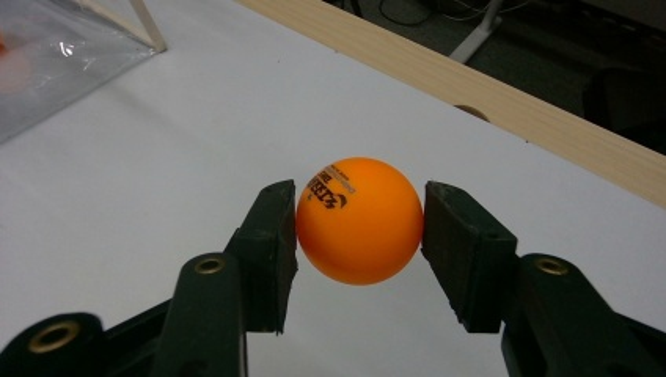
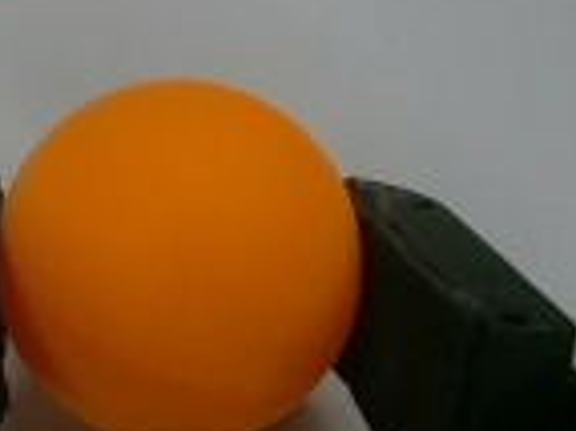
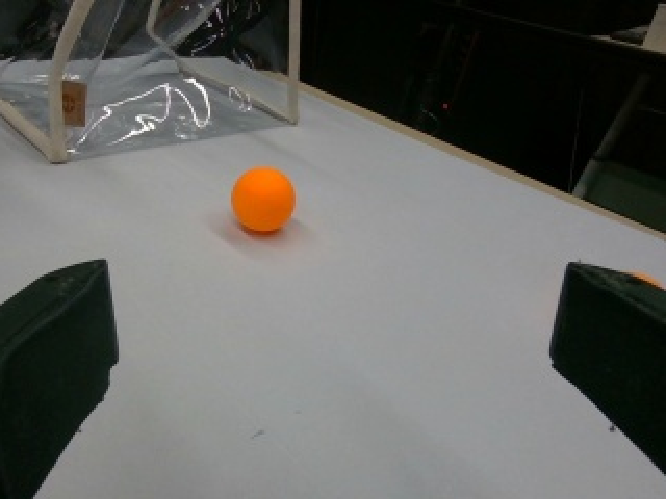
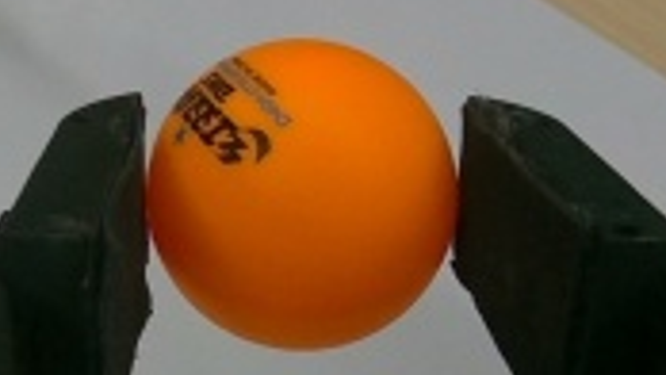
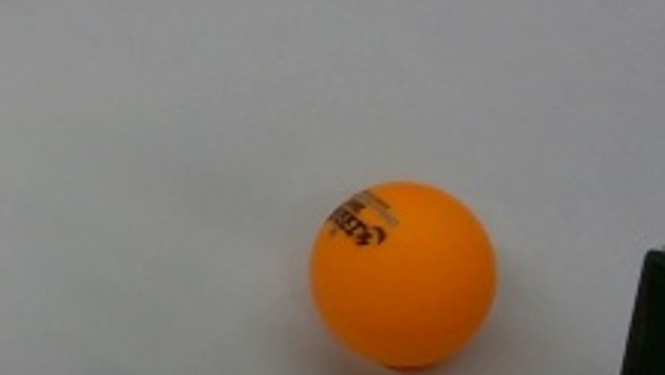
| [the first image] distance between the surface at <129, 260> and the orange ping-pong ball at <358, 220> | 19.9 centimeters |
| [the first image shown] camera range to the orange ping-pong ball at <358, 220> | 8.2 centimeters |
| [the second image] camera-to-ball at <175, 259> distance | 7.0 centimeters |
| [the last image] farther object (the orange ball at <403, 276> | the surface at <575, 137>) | The surface at <575, 137> |
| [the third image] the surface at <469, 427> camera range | 19.7 centimeters |
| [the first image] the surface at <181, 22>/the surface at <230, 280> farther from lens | The surface at <181, 22> |
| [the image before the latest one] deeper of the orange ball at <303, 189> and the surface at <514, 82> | The surface at <514, 82> |
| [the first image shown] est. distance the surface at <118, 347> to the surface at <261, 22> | 37.1 centimeters |
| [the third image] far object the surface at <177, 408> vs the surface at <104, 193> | The surface at <104, 193> |
